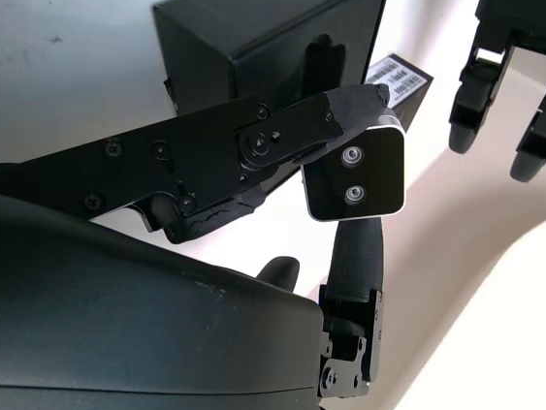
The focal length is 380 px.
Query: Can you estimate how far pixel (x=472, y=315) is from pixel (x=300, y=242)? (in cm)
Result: 54.0
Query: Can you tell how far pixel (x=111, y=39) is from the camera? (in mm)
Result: 122
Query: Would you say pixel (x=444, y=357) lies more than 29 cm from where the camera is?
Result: yes
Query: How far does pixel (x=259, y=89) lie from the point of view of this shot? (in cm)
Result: 12.9
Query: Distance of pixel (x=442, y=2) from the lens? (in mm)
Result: 301
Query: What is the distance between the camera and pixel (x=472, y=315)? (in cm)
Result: 73.0
